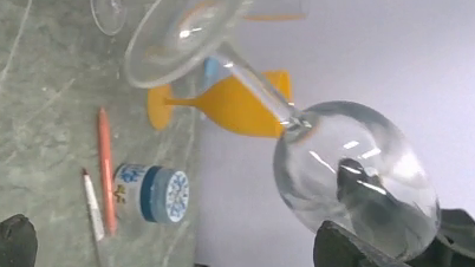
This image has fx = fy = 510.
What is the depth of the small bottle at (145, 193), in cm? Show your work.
Real size ≈ 8.4 cm
Edges: (114, 191), (188, 196)
Size in the image = √((188 - 114)² + (196 - 191)²) = 74 px
Distance = focal length × real size / size in the image = 510 × 8.4 / 74 = 57.9 cm
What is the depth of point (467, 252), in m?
0.323
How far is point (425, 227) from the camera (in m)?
0.247
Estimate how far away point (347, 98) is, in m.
0.780
